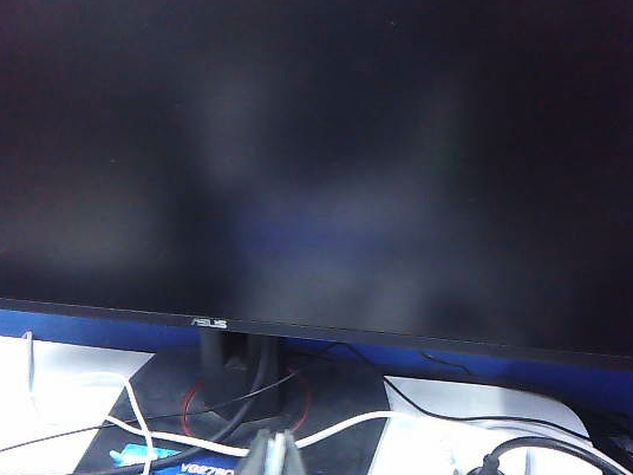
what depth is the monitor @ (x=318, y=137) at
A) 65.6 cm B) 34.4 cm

B

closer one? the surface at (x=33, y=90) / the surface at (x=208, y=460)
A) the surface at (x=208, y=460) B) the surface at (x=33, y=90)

B

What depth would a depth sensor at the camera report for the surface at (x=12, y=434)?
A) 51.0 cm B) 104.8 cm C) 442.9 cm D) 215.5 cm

A

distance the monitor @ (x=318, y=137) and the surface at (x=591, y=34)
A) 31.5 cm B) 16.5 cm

B

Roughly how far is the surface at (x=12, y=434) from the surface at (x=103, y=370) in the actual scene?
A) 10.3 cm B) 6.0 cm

A

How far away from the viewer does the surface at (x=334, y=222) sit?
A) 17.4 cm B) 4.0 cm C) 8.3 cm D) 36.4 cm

D

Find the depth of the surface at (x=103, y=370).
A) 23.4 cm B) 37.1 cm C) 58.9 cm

C

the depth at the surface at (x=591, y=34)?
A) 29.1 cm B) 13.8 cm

A

